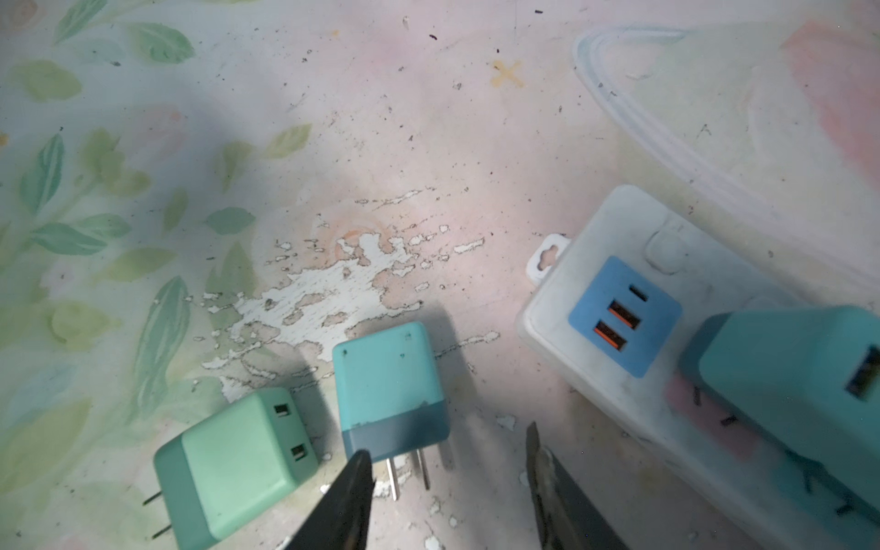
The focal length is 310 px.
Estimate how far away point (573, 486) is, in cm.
7.7
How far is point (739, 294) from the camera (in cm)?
12.3
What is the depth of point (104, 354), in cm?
15.7
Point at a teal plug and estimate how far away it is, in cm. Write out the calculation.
Position in the image: (387, 381)
Edge pixels: (340, 427), (445, 399)
Span in pixels = sqrt((445 - 340)^2 + (427 - 399)^2) = 109 px
Physical span ≈ 4.2 cm
Depth = focal length * physical span / span in pixels = 310 * 4.2 / 109 = 11.9 cm
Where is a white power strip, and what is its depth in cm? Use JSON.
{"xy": [595, 266], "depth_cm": 12.8}
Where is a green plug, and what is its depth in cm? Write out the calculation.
Position in the image: (239, 457)
Edge pixels: (204, 419), (259, 514)
Span in pixels = sqrt((259 - 204)^2 + (514 - 419)^2) = 110 px
Physical span ≈ 4.1 cm
Depth = focal length * physical span / span in pixels = 310 * 4.1 / 110 = 11.6 cm
